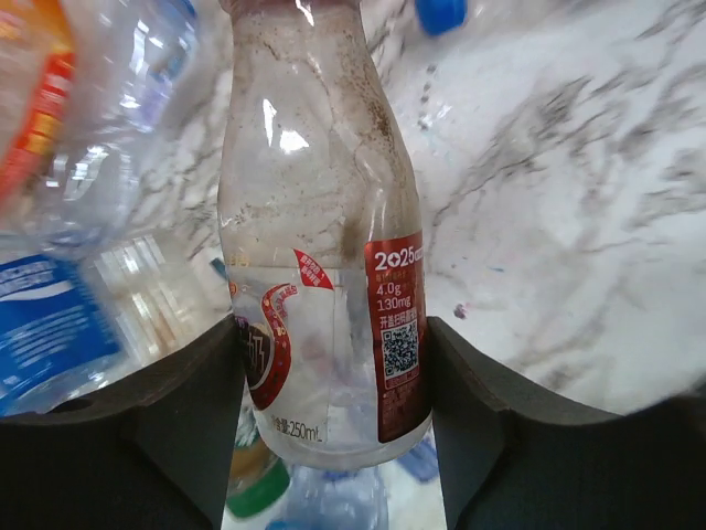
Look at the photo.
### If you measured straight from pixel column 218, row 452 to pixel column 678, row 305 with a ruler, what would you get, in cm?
around 32.3 centimetres

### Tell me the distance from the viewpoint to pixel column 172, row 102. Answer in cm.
around 27.0 centimetres

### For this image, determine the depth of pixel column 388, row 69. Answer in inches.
around 10.7 inches

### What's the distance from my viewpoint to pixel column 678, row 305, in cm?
around 28.4 centimetres

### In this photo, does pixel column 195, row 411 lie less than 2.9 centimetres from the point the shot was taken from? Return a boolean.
false

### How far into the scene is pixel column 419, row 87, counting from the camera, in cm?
around 27.2 centimetres

